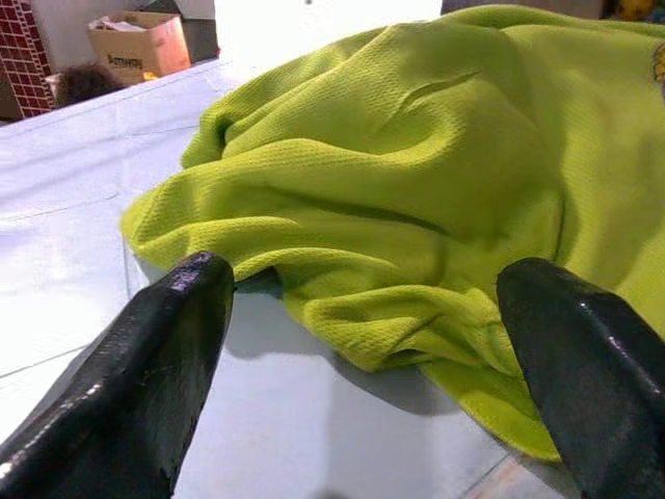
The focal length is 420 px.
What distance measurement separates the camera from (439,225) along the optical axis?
0.152 m

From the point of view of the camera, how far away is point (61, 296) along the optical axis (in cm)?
17.1

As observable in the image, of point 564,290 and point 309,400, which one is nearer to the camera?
point 564,290

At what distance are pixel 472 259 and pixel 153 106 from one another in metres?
0.335

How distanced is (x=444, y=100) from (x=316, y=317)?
87 mm

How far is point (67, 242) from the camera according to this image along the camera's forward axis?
0.662 feet

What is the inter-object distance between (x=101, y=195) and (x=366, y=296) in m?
0.187

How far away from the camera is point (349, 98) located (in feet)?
0.513

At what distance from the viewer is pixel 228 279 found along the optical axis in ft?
0.320

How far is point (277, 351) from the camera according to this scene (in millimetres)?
149

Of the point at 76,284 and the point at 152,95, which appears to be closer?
the point at 76,284

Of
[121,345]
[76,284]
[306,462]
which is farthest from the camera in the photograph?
[76,284]

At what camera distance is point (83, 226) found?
0.215m

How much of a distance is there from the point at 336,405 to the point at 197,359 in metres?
0.064

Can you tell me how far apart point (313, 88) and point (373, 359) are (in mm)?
102

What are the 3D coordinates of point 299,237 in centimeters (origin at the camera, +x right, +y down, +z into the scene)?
(-1.2, -0.3, 15.2)

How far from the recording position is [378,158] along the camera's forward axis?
0.142 meters

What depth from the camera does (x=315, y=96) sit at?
159mm

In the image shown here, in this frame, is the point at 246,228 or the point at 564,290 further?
the point at 246,228

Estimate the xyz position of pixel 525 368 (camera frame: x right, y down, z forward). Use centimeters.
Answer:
(4.2, 2.7, 9.2)

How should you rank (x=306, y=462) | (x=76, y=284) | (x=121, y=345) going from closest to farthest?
1. (x=121, y=345)
2. (x=306, y=462)
3. (x=76, y=284)

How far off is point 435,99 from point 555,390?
105 millimetres

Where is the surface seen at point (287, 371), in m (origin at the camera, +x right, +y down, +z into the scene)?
(-0.015, 0.043, 0.143)
